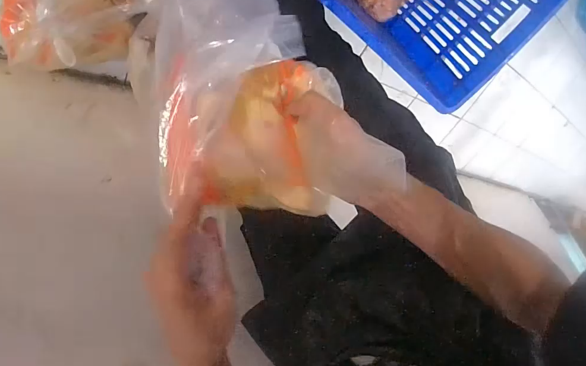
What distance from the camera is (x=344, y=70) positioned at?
621mm

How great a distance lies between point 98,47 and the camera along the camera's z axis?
0.722 meters

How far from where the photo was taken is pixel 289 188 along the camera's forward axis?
1.056ft

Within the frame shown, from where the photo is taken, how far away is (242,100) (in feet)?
1.032

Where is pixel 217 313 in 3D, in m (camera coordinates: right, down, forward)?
(-0.059, 0.104, 0.273)

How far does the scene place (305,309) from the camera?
1.562 ft

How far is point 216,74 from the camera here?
325 mm

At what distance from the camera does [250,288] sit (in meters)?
0.592

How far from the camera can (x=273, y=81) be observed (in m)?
0.346

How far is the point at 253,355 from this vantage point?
22.01 inches

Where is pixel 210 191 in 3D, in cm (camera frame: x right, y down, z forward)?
(-6.8, 0.7, 29.3)

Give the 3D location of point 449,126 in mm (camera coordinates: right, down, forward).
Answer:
(697, -244, 1507)
